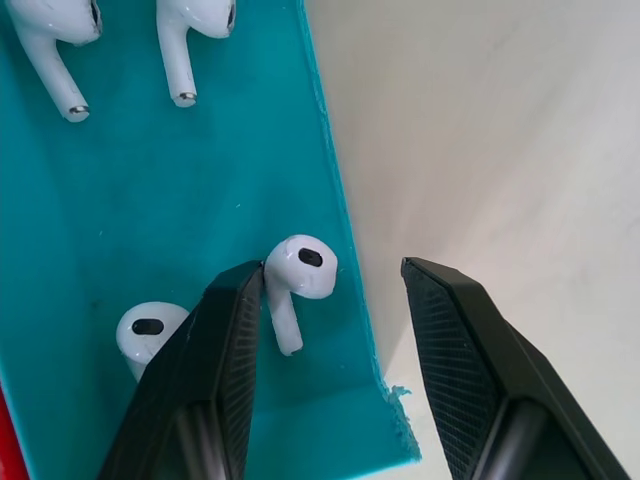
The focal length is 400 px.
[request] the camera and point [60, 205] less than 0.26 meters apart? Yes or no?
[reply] Yes.
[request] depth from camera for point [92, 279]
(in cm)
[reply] Roughly 10.7 centimeters from the viewpoint.
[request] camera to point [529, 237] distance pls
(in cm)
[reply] 12.1 centimeters or so.
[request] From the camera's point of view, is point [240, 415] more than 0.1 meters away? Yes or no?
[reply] No.
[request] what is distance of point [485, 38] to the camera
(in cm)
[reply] Depth: 11.7 centimeters.
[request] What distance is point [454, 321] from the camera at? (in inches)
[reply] Close to 2.8 inches.
